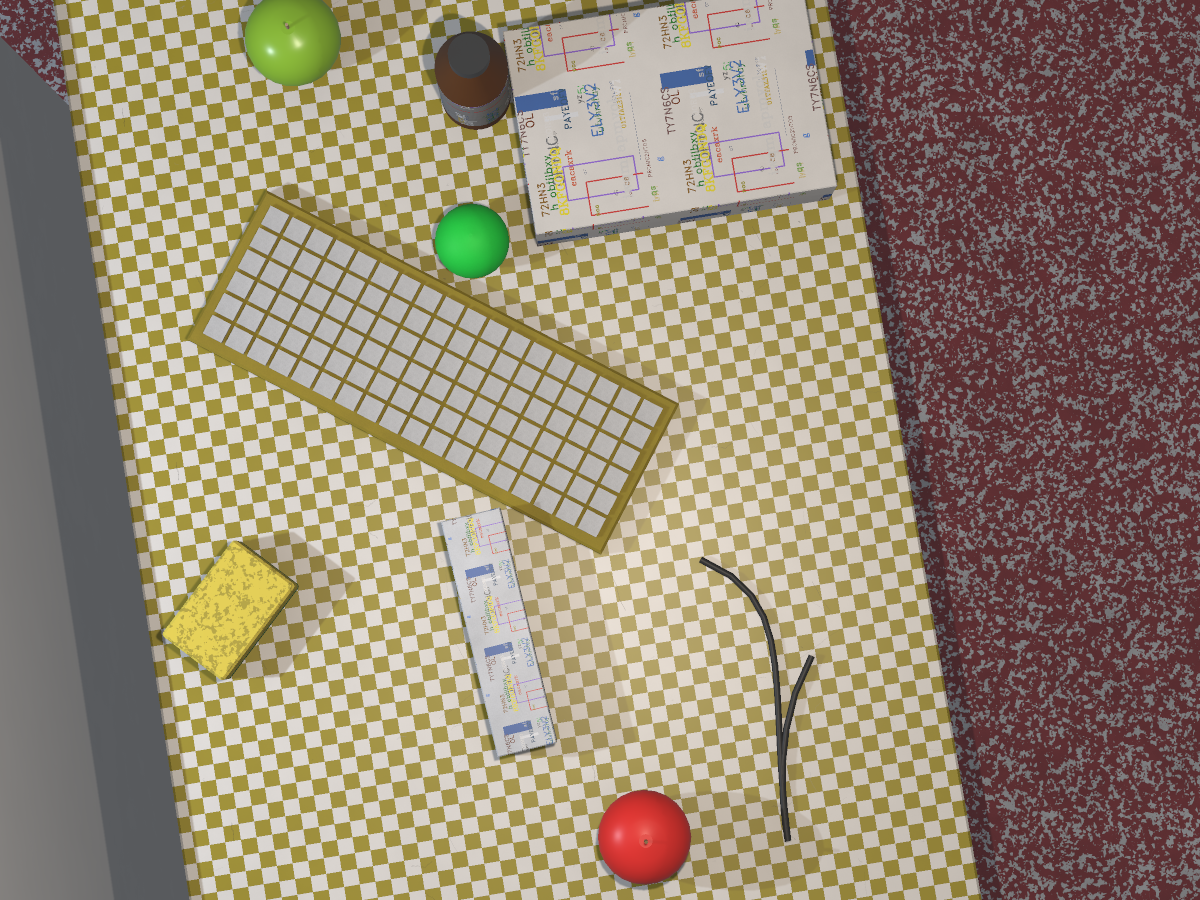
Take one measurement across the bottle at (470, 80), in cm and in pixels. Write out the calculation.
Physical size ≈ 5.2 cm
Opposite edges: (438, 86), (508, 74)
Size in the image = √((508 - 438)² + (86 - 74)²) = 71 px
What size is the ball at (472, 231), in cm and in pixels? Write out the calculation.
Physical size ≈ 5.6 cm
Opposite edges: (472, 204), (472, 278)
Size in the image = 278 - 204 = 74 px
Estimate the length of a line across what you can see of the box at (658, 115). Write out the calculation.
Physical size ≈ 22.9 cm
Opposite edges: (520, 138), (820, 90)
Size in the image = √((820 - 520)² + (138 - 90)²) = 304 px
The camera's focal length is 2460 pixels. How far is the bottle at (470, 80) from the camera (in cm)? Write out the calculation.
Depth = focal length · physical size / size in the image = 2460 · 5.2 / 71 = 180.2 cm
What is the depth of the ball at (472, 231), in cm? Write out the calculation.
Depth = focal length · physical size / size in the image = 2460 · 5.6 / 74 = 186.2 cm
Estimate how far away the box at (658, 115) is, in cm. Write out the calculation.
Depth = focal length · physical size / size in the image = 2460 · 22.9 / 304 = 185.3 cm
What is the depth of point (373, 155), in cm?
191.3
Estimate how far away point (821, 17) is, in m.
1.924
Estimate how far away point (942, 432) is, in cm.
280.2
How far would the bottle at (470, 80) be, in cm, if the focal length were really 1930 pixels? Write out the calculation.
Depth = focal length · physical size / size in the image = 1930 · 5.2 / 71 = 141.4 cm
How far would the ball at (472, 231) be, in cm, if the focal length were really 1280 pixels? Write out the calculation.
Depth = focal length · physical size / size in the image = 1280 · 5.6 / 74 = 96.9 cm
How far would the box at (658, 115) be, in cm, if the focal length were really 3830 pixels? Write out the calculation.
Depth = focal length · physical size / size in the image = 3830 · 22.9 / 304 = 288.5 cm
